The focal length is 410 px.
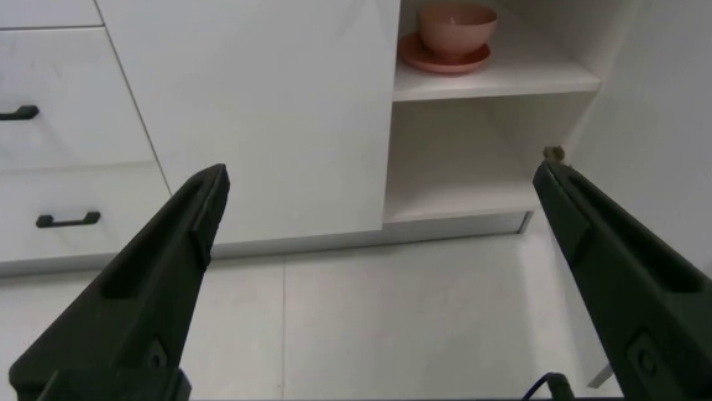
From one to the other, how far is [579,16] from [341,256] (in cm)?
63.6

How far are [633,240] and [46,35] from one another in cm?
65.7

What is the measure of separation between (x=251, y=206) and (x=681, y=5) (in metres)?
0.695

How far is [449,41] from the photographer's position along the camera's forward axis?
0.681 metres

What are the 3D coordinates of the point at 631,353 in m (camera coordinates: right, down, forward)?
(0.059, 0.033, 0.087)

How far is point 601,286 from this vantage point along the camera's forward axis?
0.321ft

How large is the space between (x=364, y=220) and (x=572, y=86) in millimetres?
433

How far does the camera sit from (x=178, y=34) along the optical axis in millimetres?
526

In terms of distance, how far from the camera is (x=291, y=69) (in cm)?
57.3

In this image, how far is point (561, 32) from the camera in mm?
763

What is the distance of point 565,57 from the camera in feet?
2.430

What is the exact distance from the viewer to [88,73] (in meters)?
0.548

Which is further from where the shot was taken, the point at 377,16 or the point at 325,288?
the point at 325,288

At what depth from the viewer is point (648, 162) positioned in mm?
613

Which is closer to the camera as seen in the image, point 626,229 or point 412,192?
point 626,229

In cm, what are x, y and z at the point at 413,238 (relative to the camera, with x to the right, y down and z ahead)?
(13.0, 8.4, 91.4)

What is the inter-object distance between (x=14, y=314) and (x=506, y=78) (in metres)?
1.003

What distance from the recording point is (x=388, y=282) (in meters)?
0.841

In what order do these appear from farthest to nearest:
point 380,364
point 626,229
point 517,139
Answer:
1. point 517,139
2. point 380,364
3. point 626,229

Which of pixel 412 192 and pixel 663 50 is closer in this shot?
pixel 663 50

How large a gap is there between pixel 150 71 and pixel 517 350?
2.488 feet

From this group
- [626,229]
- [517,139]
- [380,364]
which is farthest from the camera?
[517,139]

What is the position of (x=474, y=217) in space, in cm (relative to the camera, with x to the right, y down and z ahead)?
(26.2, 3.7, 90.0)
